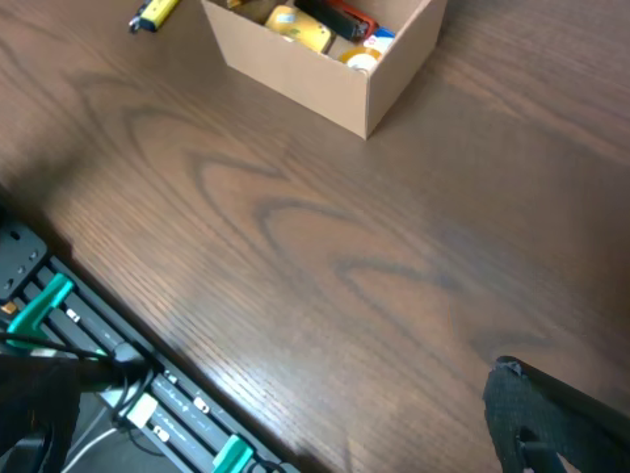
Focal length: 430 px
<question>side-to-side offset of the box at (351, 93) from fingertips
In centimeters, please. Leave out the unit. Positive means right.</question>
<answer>6.7</answer>
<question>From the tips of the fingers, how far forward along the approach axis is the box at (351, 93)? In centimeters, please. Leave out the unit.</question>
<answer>34.1</answer>
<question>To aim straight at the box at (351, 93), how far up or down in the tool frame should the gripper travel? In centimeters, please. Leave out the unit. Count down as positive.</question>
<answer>-2.6</answer>
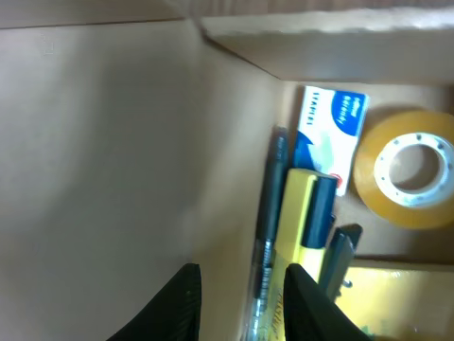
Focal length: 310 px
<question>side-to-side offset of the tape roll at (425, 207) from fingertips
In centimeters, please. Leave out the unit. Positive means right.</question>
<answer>8.7</answer>
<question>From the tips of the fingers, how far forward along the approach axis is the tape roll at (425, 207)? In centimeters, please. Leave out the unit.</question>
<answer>5.0</answer>
